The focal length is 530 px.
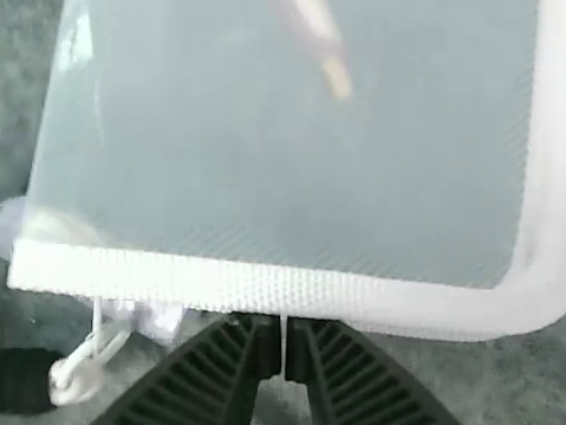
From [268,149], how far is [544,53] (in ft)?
0.268

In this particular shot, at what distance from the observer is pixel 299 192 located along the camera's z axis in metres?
0.153

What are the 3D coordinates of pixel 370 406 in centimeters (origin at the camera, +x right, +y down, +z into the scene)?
(1.5, 3.4, 9.3)

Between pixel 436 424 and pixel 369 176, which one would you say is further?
pixel 369 176

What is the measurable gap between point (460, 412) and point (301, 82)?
0.104 m

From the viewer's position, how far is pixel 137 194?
148mm

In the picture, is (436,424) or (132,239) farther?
(132,239)

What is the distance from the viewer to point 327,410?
0.093m

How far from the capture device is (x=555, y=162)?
0.461ft

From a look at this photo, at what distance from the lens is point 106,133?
0.499 ft

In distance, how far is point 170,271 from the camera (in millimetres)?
124

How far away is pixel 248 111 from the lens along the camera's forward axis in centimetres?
15.6

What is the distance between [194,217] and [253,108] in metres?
0.037

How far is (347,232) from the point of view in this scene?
15.0cm

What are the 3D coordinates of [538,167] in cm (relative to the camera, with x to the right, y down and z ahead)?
(7.0, -1.2, 14.3)

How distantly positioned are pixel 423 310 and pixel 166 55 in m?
0.103

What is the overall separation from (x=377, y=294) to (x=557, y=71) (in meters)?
0.081

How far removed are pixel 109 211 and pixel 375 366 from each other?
3.33 inches

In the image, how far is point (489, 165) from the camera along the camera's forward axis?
14.5cm

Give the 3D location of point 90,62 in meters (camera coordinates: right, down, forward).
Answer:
(-0.054, -0.042, 0.157)
